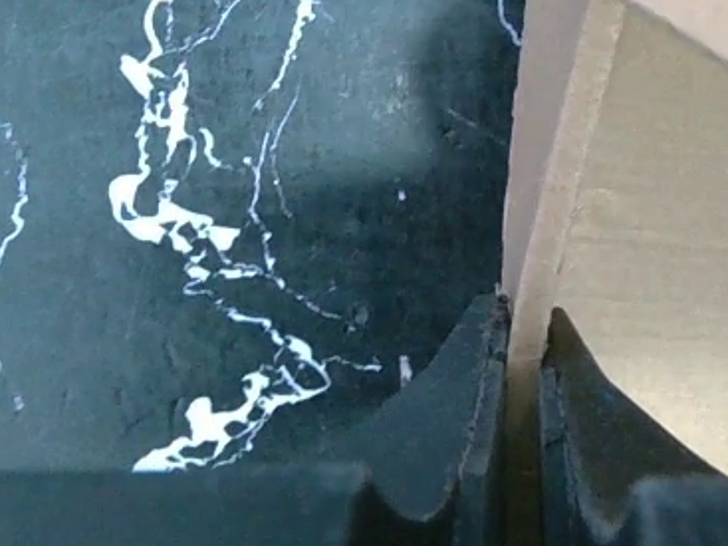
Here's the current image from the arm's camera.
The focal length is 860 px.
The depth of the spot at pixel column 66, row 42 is 8 inches.
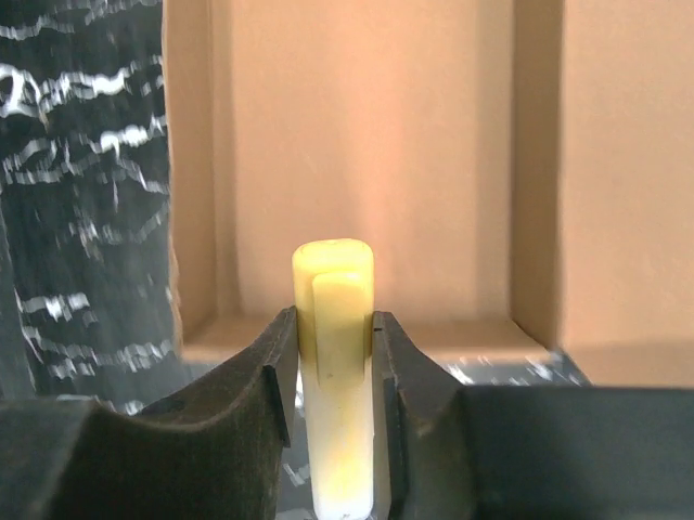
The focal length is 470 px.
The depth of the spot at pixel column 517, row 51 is 10 inches.
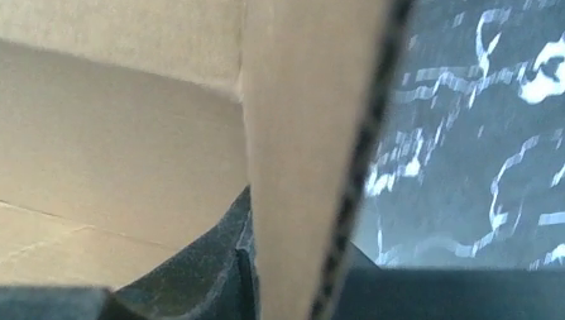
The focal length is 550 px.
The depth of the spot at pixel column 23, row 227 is 10 inches.
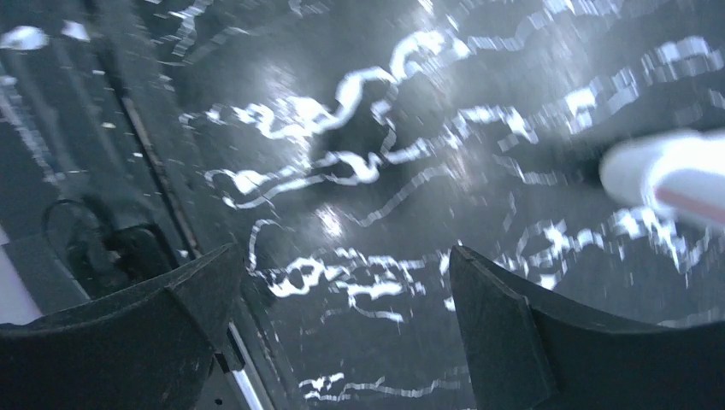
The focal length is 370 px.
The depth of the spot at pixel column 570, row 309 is 3 inches.
